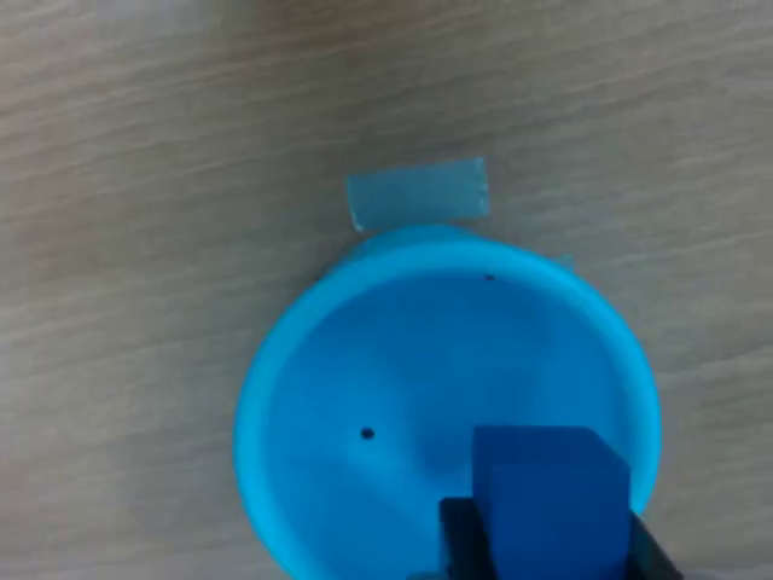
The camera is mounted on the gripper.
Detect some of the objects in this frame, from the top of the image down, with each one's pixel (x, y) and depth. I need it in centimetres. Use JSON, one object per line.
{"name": "clear tape piece", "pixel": [439, 192], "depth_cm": 23.3}
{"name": "blue bowl", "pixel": [359, 410], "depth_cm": 24.5}

